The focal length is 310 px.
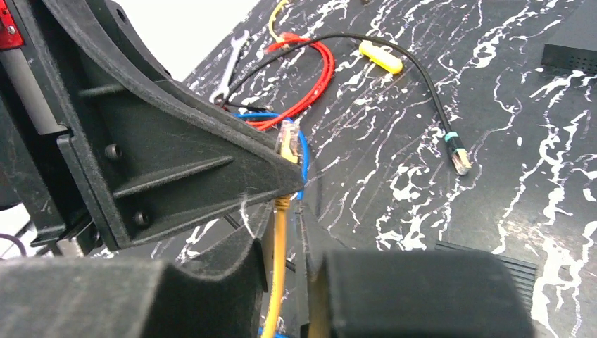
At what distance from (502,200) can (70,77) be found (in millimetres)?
305

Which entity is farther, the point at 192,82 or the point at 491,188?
the point at 192,82

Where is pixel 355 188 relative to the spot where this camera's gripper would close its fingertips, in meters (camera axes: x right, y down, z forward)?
(0.069, 0.000, 0.184)

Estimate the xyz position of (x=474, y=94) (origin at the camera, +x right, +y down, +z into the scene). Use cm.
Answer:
(19.3, -8.5, 33.3)

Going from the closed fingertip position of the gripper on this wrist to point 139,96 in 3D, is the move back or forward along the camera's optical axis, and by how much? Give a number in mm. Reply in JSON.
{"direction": "back", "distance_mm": 39}

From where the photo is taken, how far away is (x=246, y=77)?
564mm

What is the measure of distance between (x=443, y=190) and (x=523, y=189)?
2.49 inches

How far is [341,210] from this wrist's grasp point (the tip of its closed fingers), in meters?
0.186

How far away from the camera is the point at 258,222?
0.124 metres

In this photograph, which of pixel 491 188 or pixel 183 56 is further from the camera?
pixel 183 56

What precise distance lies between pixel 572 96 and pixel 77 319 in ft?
1.278

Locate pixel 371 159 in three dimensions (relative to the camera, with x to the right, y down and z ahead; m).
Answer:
(0.082, -0.014, 0.345)

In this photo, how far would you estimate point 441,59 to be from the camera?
1.258ft

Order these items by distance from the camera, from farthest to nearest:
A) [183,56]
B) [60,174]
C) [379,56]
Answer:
1. [183,56]
2. [379,56]
3. [60,174]

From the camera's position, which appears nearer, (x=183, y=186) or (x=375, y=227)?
(x=183, y=186)

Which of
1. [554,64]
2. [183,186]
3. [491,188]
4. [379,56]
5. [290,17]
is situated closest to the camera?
[183,186]

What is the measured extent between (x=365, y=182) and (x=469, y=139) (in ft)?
0.371

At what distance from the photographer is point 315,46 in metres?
0.514

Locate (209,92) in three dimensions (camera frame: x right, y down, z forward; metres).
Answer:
(-0.176, -0.156, 0.597)

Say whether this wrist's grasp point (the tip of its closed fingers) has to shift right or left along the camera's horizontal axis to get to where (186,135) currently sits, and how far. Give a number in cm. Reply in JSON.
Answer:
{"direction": "left", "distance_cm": 3.9}

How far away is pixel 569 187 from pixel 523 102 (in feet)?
0.332

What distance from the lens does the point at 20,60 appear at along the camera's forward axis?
0.098 meters

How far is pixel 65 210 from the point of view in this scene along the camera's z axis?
11.1cm

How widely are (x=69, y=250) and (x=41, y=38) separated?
2.80 inches

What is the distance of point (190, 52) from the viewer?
719 millimetres

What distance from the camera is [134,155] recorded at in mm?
124

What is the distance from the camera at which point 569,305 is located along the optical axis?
20.6cm
